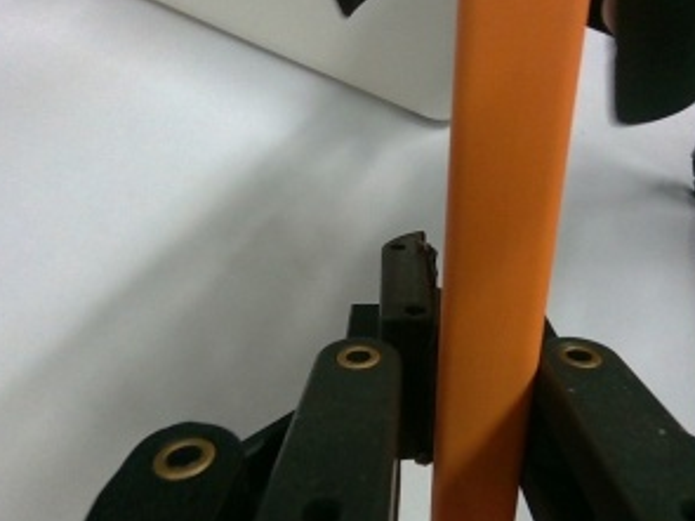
is the spot at pixel (24, 154) closer than 120 mm to the camera
Return a boolean.
Answer:
false
Which object lies further away from the lens, the spot at pixel (500, 397) or the spot at pixel (302, 288)?
Answer:
The spot at pixel (302, 288).
The spot at pixel (128, 277): more than 88 mm from the lens or not? Return a boolean.
Answer:
true
Depth check: is the spot at pixel (592, 38) in front of the spot at pixel (243, 45) from the camera's point of view? Return a boolean.
Answer:
false
What's the length of the vector from the spot at pixel (123, 210) to the spot at pixel (592, 38)?
Answer:
Approximately 399 mm.
Does the spot at pixel (123, 210) sit beyond the 100 mm mark from the camera? Return a boolean.
Answer:
true
